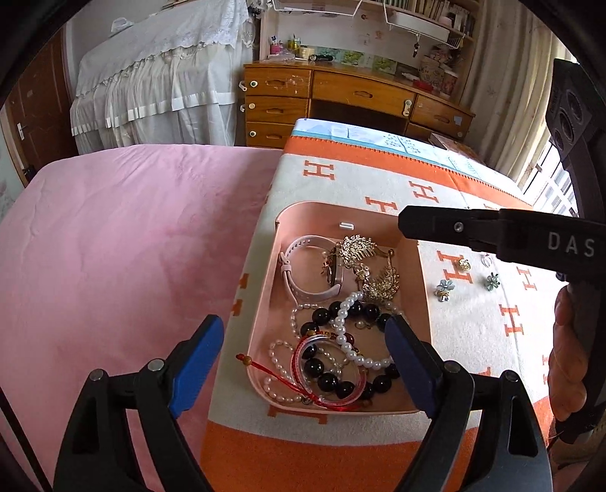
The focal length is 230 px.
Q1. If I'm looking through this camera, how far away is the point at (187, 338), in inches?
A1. ~11.6 in

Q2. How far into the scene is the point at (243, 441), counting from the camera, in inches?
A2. ~5.2 in

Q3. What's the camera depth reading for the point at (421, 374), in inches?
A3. ~2.7 in

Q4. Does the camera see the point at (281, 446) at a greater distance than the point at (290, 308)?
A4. no

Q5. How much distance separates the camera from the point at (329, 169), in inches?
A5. ~13.4 in

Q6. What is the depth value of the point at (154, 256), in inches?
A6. ~14.7 in

